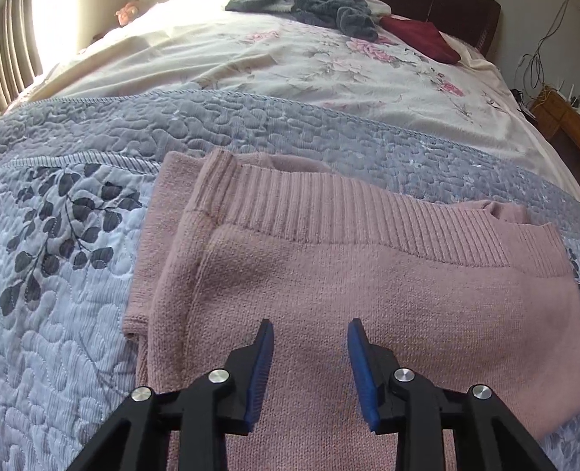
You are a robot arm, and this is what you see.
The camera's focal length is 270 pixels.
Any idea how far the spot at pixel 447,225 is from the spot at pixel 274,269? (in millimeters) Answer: 164 millimeters.
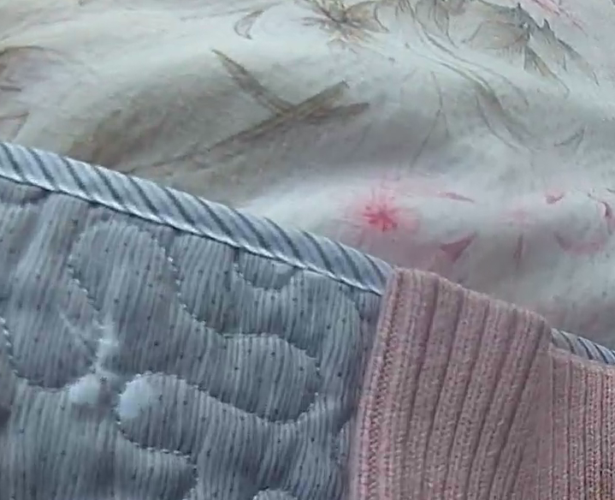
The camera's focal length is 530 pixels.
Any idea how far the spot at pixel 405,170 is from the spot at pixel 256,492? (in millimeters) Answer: 104 millimeters.
